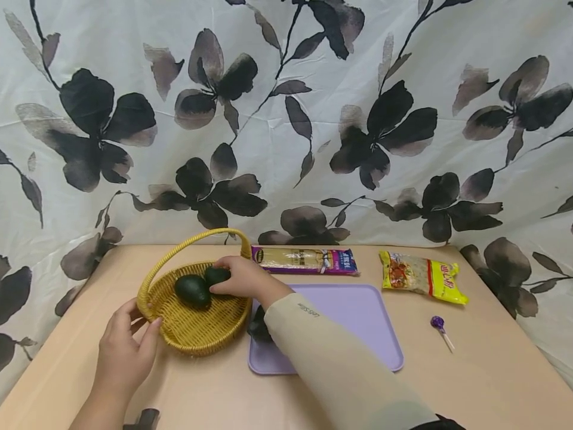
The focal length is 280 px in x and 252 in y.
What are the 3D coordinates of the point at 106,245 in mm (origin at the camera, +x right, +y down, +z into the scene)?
(-476, 89, 746)

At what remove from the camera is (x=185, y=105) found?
20.16 inches

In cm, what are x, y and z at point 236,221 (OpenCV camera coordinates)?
(-13.1, 1.9, 73.5)

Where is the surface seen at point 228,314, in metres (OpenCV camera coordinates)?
(-0.126, 0.242, 0.611)

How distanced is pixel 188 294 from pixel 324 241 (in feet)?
1.319

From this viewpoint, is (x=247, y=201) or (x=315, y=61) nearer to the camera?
(x=315, y=61)

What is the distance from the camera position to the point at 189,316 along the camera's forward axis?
60.1 centimetres

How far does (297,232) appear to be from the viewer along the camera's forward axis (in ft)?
2.603

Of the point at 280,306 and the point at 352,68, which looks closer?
the point at 280,306

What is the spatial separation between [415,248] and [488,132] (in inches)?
15.97

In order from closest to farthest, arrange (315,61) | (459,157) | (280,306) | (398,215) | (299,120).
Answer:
(280,306)
(315,61)
(299,120)
(459,157)
(398,215)

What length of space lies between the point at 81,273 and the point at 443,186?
872mm

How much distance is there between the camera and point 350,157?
632mm

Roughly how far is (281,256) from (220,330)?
0.809 feet

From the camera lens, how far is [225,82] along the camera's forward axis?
50.2 cm

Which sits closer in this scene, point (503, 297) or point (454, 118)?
point (454, 118)

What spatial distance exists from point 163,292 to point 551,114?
86.3 centimetres

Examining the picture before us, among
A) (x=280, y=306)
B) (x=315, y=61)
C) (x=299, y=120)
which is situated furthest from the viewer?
(x=299, y=120)

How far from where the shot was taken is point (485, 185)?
640mm

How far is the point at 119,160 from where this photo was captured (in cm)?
61.1

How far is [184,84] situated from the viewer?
50.7 centimetres

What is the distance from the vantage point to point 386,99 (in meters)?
0.556

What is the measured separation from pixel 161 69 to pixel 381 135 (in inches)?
18.09
